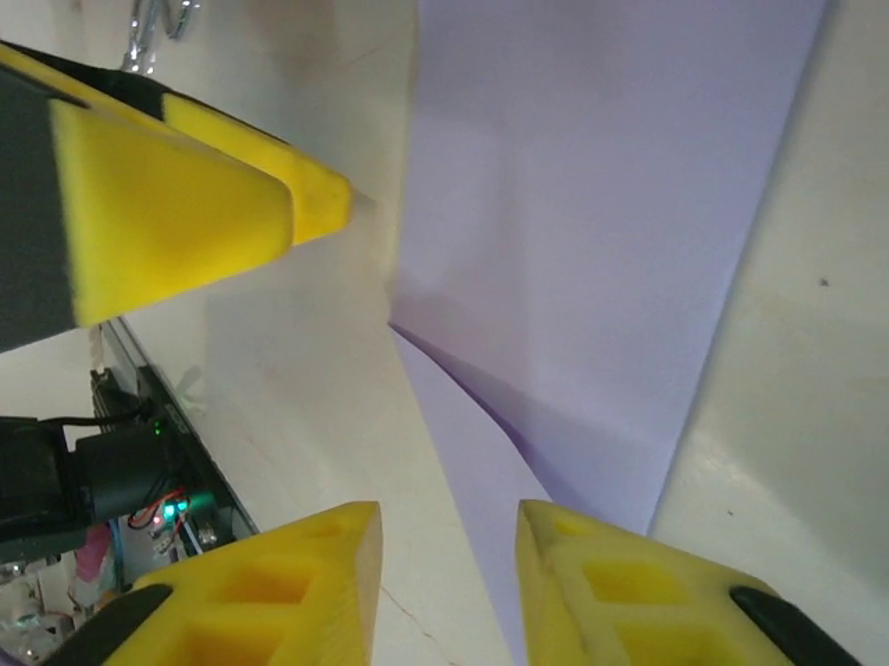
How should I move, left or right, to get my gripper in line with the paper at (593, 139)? I'm going with right.
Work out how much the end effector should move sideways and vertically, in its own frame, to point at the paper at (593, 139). Go 3.0 centimetres right and 5.7 centimetres up.
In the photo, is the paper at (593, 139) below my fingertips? No.
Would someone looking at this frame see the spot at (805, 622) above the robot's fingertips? No.
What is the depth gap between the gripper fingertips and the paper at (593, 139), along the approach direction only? It's 5.2 centimetres.
